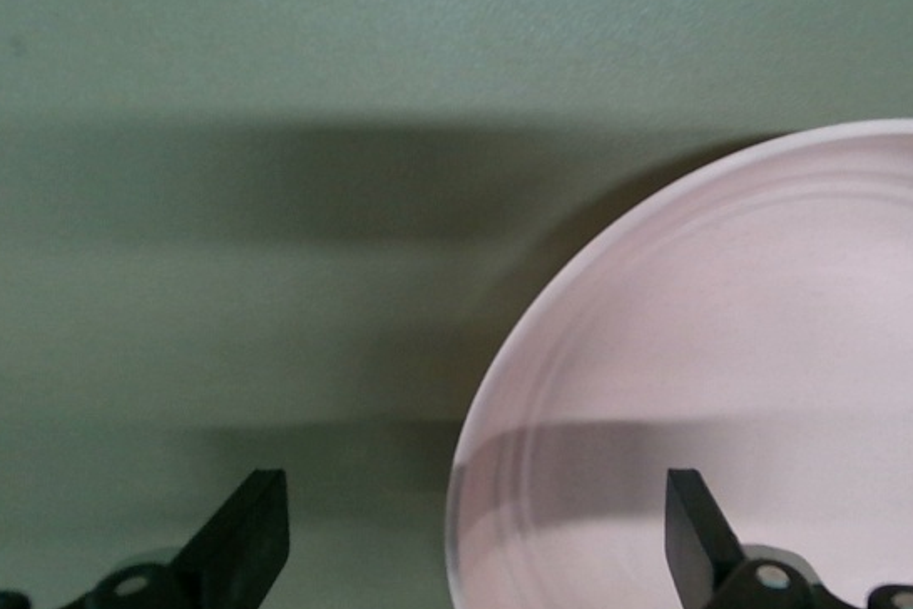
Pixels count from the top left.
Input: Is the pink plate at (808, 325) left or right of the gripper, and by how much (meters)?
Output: 0.09 m right.
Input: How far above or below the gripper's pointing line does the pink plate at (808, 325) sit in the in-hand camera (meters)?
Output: 0.04 m up.
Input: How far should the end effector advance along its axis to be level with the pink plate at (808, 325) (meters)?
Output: 0.01 m.
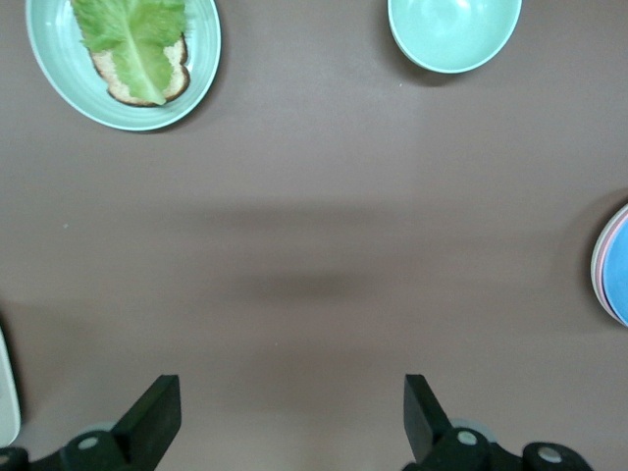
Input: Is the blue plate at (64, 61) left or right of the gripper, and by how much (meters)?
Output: 0.27 m left.
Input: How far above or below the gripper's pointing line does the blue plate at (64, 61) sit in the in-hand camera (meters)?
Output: 0.23 m up.
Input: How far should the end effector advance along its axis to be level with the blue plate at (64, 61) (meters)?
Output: 0.27 m.
